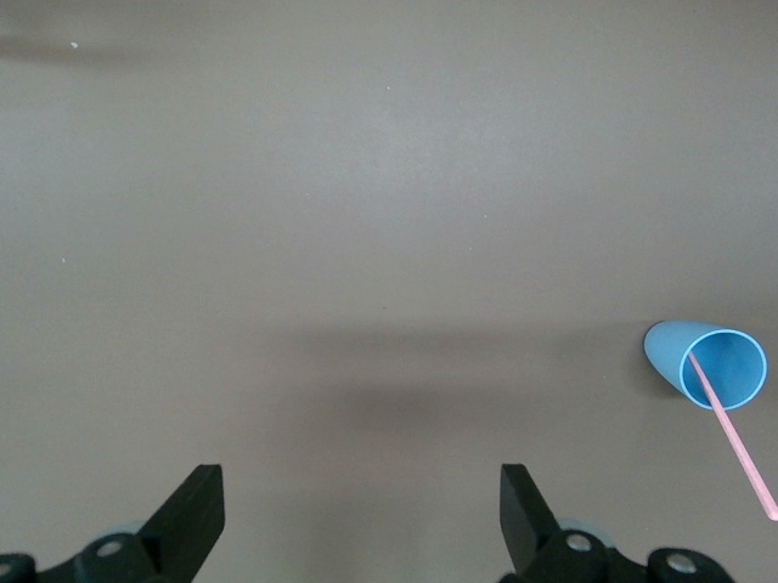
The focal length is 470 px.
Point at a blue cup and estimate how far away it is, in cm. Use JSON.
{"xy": [733, 361], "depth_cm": 45.9}
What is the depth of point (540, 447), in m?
0.567
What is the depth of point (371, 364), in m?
0.566
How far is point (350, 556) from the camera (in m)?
0.608
